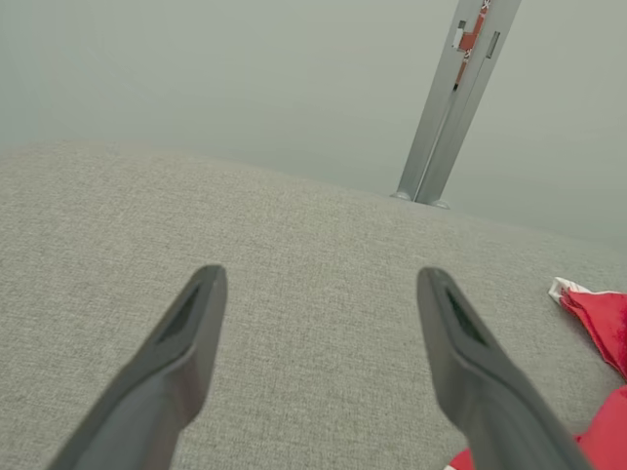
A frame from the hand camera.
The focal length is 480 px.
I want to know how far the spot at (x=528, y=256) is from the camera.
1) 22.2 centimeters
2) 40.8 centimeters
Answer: 2
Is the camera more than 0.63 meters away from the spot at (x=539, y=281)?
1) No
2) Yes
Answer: 1
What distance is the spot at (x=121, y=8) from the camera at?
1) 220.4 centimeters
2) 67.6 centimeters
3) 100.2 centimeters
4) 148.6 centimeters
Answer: 2
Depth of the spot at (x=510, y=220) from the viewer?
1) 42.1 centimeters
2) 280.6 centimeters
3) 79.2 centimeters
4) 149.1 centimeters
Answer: 3
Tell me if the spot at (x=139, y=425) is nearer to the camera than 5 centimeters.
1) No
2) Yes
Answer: 1
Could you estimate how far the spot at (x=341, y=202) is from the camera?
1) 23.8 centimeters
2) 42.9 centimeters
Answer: 2
